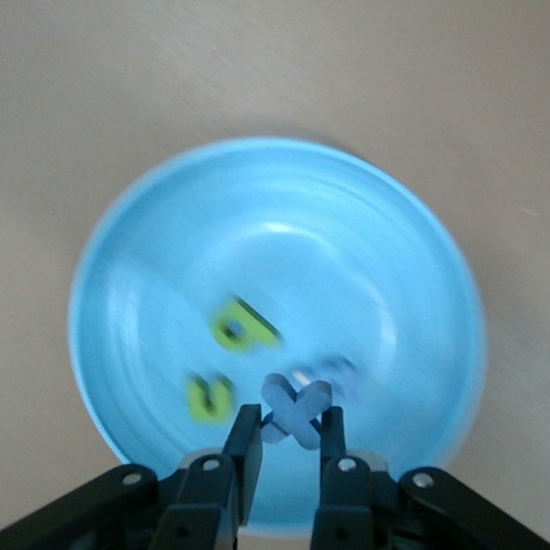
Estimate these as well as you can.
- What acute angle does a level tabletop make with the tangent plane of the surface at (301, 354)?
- ~1°
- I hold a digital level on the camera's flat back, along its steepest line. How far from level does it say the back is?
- ~13°
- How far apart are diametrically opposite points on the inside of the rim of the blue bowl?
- ~7 inches
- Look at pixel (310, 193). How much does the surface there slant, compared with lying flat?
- ~21°
